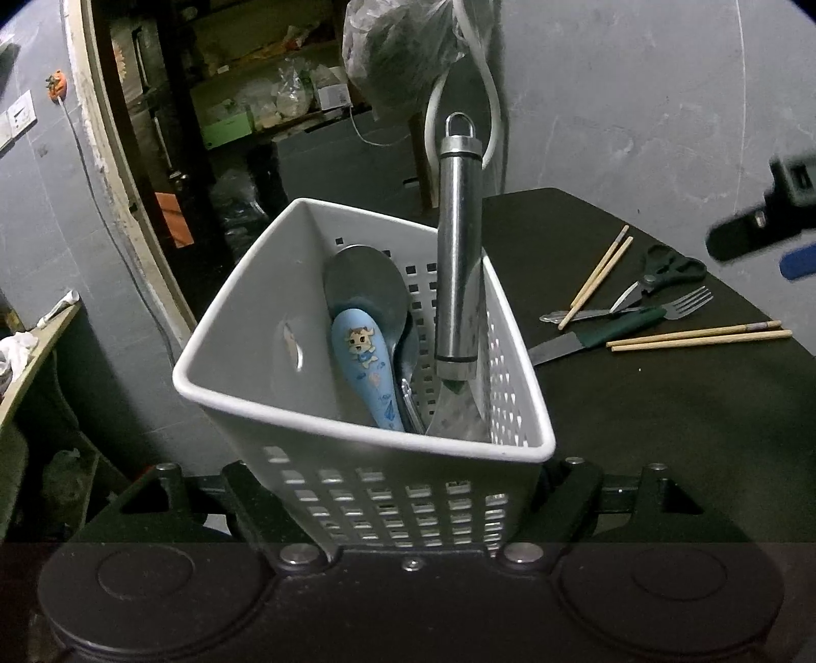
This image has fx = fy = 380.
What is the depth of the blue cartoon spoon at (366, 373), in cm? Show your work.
Physical size ≈ 2.1 cm
Edges: (348, 381), (390, 363)
Size in the image = sqrt((390 - 348)^2 + (381 - 363)^2) = 46 px
Distance = focal length * physical size / size in the image = 380 * 2.1 / 46 = 17.3 cm
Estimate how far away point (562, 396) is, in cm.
27.0
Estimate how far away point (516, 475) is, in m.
0.083
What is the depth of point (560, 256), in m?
0.426
